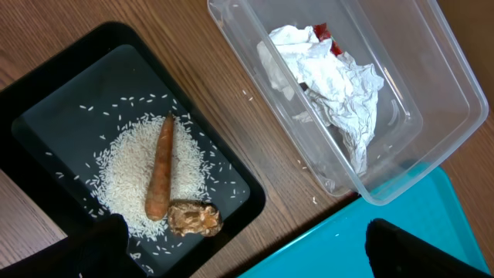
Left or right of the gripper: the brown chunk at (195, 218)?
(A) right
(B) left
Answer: (B) left
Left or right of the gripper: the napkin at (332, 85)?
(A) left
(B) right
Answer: (B) right
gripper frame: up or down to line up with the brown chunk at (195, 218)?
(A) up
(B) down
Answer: (B) down
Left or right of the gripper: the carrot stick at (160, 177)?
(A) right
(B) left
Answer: (B) left
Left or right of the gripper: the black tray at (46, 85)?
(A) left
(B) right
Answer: (A) left
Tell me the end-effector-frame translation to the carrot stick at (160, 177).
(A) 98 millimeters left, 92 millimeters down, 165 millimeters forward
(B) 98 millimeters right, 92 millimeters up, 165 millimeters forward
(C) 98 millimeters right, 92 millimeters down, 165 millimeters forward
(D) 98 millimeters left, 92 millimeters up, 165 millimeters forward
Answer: (A) 98 millimeters left, 92 millimeters down, 165 millimeters forward
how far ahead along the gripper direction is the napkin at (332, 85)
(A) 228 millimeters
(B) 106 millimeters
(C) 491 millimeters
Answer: (A) 228 millimeters
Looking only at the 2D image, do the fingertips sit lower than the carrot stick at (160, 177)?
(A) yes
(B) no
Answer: (A) yes
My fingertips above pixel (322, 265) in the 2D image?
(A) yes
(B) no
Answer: (A) yes
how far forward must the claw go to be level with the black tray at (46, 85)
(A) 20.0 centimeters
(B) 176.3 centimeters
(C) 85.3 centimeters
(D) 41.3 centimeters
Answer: (A) 20.0 centimeters
